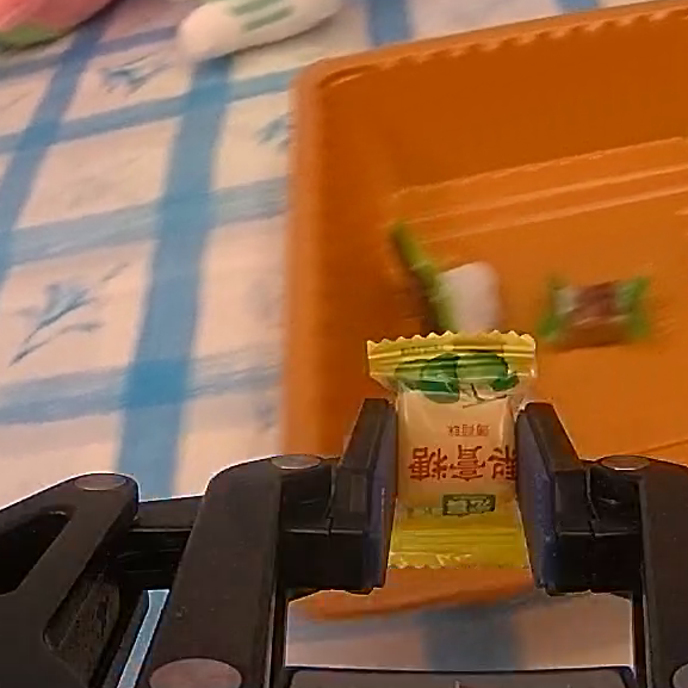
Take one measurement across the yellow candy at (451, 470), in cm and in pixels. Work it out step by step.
True size ~ 4.0 cm
Edges: (451, 332), (451, 568)
Apparent size = 568 - 332 = 236 px
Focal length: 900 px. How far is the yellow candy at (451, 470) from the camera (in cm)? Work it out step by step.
Depth = focal length * true size / apparent size = 900 * 4.0 / 236 = 15.3 cm
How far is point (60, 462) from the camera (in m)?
0.335
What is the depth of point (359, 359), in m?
0.308
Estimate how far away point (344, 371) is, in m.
0.292
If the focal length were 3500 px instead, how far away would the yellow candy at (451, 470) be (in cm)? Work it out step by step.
Depth = focal length * true size / apparent size = 3500 * 4.0 / 236 = 59.3 cm
